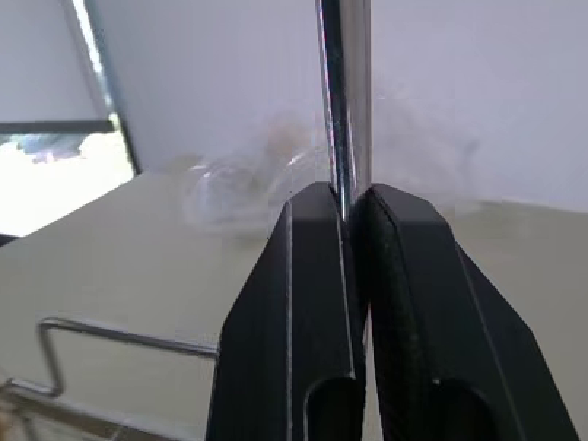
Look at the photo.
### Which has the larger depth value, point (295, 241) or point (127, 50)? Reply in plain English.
Point (127, 50) lies farther out.

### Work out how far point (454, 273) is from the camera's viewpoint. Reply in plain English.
Depth: 7.1 cm.

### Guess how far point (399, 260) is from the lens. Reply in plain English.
It's roughly 7.2 cm from the lens.

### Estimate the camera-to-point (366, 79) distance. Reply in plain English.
Approximately 8.6 cm.

